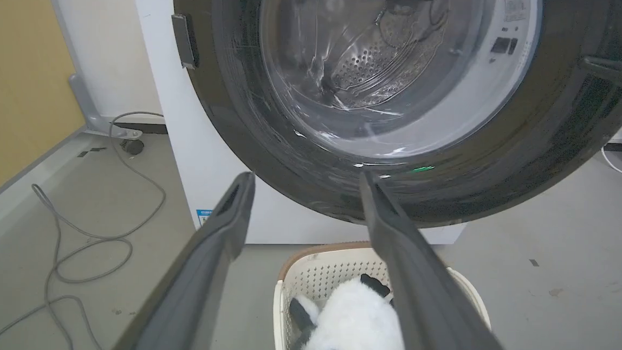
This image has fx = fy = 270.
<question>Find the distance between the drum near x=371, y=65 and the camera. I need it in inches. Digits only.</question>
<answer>16.3</answer>
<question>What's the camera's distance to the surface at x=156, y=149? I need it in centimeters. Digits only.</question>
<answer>92.3</answer>
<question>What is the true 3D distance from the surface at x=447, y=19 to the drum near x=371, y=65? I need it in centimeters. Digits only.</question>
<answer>12.2</answer>
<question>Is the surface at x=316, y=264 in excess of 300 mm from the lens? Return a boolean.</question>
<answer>true</answer>
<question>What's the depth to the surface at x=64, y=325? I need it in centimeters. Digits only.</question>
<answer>47.9</answer>
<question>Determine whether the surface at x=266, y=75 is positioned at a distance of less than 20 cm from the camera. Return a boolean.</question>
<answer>false</answer>
